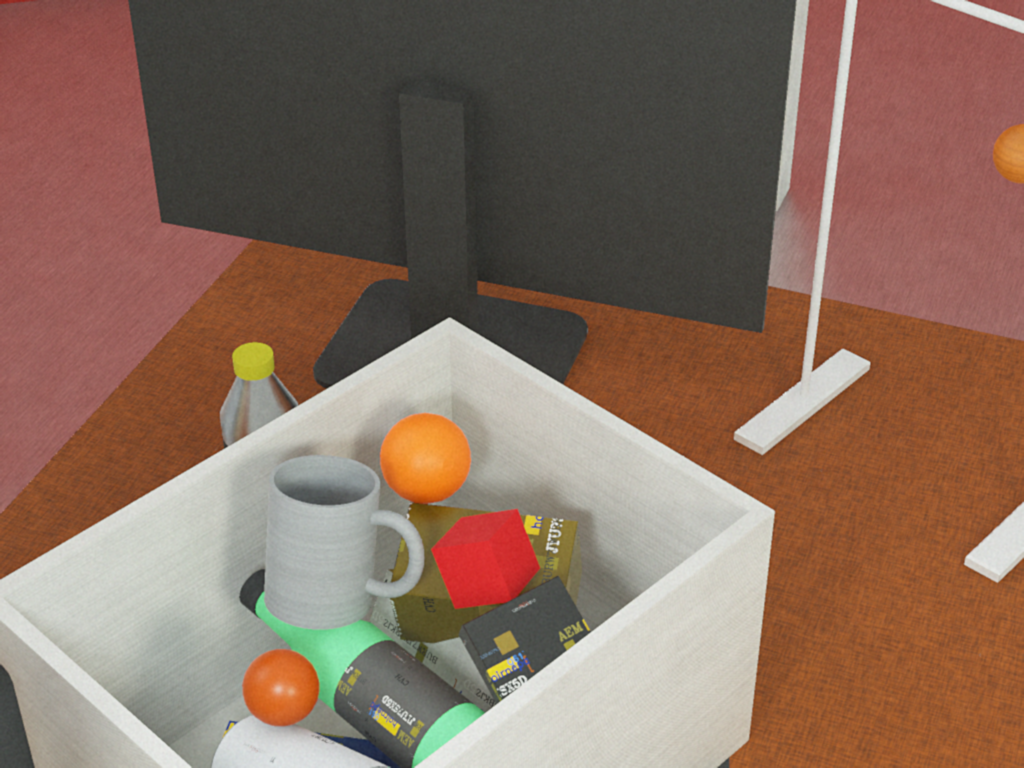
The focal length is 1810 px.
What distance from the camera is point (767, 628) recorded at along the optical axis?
1.377 m

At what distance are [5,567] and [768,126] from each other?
693 mm

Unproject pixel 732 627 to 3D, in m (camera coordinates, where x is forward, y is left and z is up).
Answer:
(1.187, -0.145, -0.160)

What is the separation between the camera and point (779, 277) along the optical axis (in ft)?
9.689

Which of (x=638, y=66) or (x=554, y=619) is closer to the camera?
(x=554, y=619)

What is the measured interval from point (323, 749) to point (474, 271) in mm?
591

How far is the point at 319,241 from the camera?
63.62 inches

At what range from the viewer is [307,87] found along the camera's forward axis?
152.0 cm

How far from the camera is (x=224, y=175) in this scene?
63.19 inches

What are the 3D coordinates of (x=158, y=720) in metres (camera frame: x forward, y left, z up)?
(1.265, 0.247, -0.235)

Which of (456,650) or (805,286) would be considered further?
(805,286)

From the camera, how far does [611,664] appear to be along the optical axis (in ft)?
3.559

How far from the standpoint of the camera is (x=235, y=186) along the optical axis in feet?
5.277

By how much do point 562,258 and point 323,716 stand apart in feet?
1.496

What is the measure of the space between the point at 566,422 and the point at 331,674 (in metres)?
0.239

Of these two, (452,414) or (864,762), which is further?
(452,414)

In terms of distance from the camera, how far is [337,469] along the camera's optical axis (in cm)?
120.7
